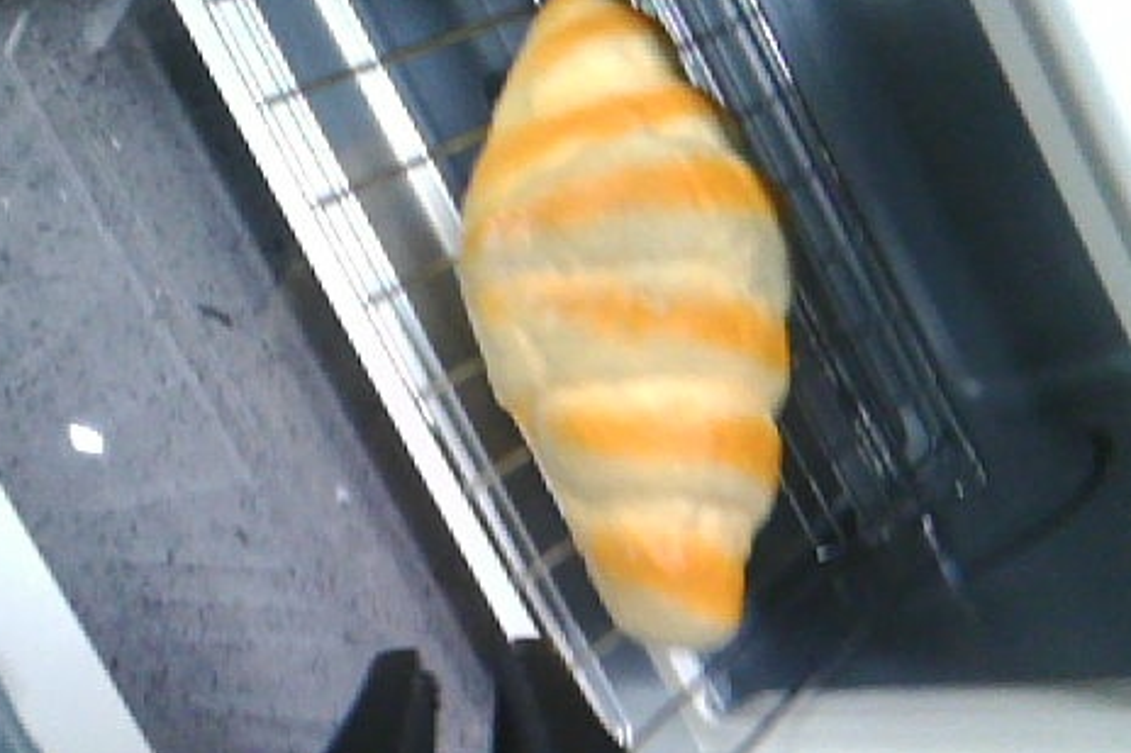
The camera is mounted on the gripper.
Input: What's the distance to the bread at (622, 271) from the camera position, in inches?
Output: Maybe 9.2 inches.
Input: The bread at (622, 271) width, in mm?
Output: Somewhere near 67 millimetres.
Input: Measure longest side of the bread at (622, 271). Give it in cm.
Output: It's 14.3 centimetres long.
